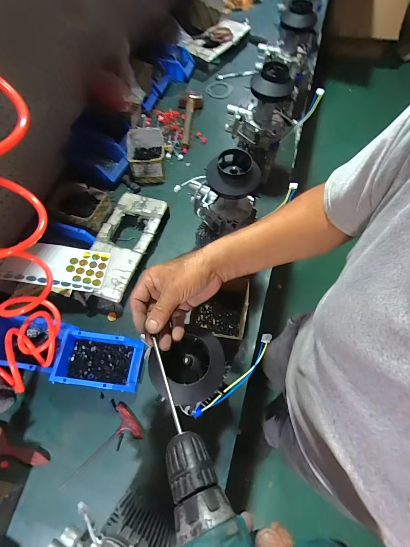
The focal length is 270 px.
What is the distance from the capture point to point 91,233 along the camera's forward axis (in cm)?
79.5

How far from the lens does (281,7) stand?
1.180 metres

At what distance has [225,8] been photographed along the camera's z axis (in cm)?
147.4

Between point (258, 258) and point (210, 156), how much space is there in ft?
2.386

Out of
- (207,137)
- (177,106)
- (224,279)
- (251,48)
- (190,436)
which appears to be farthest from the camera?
(251,48)

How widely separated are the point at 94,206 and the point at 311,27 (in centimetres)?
85.4

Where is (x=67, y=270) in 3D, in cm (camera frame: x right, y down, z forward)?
(-35.8, -0.9, 71.5)

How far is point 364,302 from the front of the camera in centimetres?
22.8

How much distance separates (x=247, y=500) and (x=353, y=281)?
1.257 meters

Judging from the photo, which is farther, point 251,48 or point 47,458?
point 251,48

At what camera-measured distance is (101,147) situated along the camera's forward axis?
98.5 centimetres

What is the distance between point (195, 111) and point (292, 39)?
0.403 m

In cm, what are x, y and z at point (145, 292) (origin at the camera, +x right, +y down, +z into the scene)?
(-8.1, 2.6, 37.5)

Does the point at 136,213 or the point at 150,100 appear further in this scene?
the point at 150,100

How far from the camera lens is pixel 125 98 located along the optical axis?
0.915 metres

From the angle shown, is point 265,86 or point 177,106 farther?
point 177,106

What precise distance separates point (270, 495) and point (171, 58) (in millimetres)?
1880

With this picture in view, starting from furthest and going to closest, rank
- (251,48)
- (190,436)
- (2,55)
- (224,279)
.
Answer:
(251,48) > (2,55) > (224,279) > (190,436)

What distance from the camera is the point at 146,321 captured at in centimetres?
35.4

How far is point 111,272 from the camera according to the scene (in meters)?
0.731

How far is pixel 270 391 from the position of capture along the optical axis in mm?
1247

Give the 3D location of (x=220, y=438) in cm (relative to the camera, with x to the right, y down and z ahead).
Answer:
(3.6, 37.0, 61.8)

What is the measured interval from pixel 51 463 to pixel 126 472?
16.6cm
